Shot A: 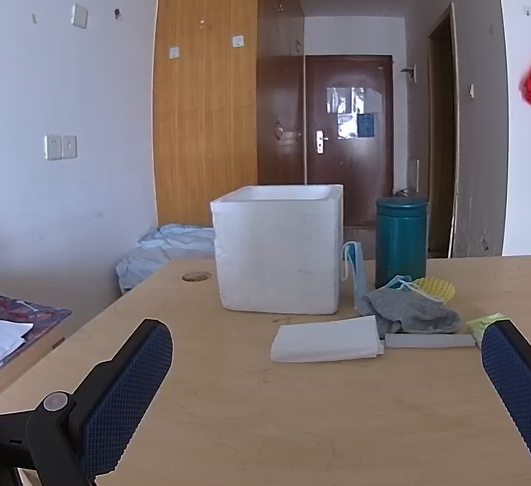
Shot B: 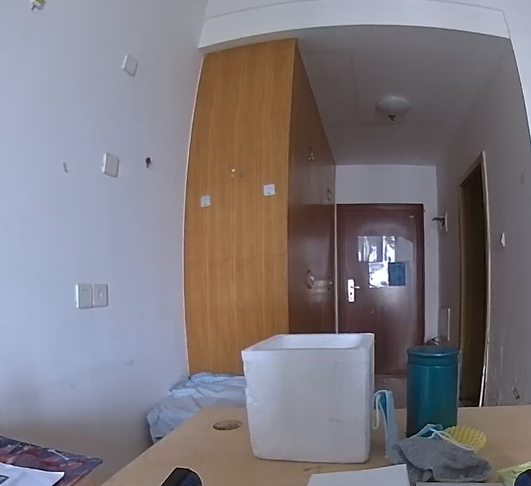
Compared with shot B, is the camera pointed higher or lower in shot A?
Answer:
lower
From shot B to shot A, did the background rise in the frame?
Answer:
yes
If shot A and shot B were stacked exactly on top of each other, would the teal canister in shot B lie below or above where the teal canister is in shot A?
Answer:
below
